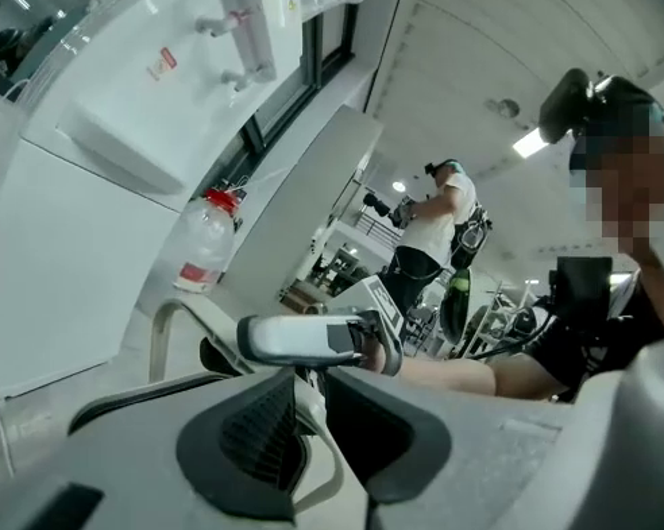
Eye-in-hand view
The spot at (216, 267) is at a depth of 66.3 centimeters.
The range from the camera to the spot at (366, 101) is 228.8 centimeters.
From the viewpoint of this photo, the thin rim wall at (181, 321) is 61.9 centimeters away.
The distance separating the thin rim wall at (181, 321) and the spot at (366, 101) is roughly 308.8 centimeters.
Between the spot at (196, 124) and the spot at (212, 202), the one that comes first in depth is the spot at (196, 124).
Comparing the spot at (459, 128) with the spot at (150, 111), the nearer to the camera is the spot at (150, 111).
The estimated depth of the spot at (481, 200) from the camera is 285.2 centimeters.
